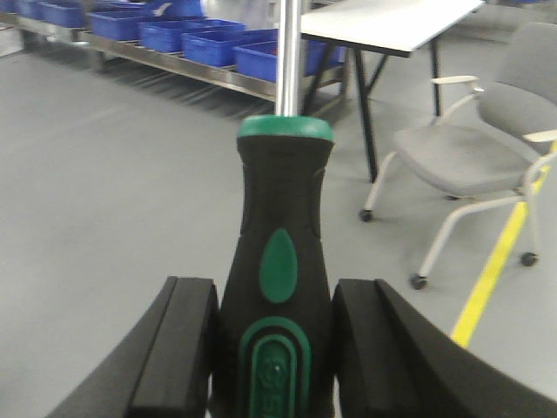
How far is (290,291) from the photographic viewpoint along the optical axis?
98 mm

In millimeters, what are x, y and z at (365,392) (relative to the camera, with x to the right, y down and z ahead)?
(15, 34, 75)

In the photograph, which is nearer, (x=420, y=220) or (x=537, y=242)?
(x=537, y=242)

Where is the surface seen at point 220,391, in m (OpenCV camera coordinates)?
(-0.013, 0.044, 0.097)

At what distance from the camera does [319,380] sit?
0.318 ft

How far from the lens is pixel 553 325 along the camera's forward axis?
1488 mm

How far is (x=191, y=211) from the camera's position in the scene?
2.01m

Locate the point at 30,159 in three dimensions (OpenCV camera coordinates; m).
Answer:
(-1.350, -0.190, 2.374)

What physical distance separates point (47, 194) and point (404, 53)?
1763 millimetres

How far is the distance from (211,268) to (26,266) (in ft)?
2.37

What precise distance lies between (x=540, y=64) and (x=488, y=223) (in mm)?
704

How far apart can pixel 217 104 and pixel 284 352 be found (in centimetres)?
305.5

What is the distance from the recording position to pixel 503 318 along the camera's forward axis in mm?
1510

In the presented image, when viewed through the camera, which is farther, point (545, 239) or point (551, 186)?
point (551, 186)

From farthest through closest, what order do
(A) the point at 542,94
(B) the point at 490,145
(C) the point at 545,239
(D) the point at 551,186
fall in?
(D) the point at 551,186
(C) the point at 545,239
(B) the point at 490,145
(A) the point at 542,94

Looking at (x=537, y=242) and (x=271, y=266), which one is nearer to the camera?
(x=271, y=266)

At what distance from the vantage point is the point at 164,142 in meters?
2.56

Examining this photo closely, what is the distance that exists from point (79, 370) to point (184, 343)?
1.48 m

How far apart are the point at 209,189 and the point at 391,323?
2.10 metres

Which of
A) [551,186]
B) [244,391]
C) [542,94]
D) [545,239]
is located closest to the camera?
[244,391]

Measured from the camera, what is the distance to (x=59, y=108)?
2951mm

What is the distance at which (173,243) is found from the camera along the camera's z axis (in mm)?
1819

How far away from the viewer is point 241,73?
2522 millimetres
